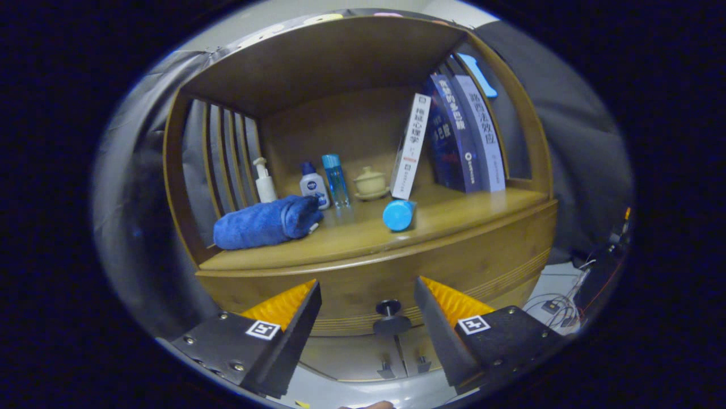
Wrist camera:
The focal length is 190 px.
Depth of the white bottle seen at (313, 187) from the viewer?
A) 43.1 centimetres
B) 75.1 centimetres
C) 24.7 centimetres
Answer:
A)
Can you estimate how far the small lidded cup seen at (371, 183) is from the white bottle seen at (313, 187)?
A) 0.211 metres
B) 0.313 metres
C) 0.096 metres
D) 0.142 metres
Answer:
D)
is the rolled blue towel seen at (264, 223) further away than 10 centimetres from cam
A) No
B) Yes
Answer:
B)
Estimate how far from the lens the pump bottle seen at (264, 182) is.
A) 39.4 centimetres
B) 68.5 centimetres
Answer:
A)
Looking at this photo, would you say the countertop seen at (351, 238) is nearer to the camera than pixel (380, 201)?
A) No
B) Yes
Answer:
B)
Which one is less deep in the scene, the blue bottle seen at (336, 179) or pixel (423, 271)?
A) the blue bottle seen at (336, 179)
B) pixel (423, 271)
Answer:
B)
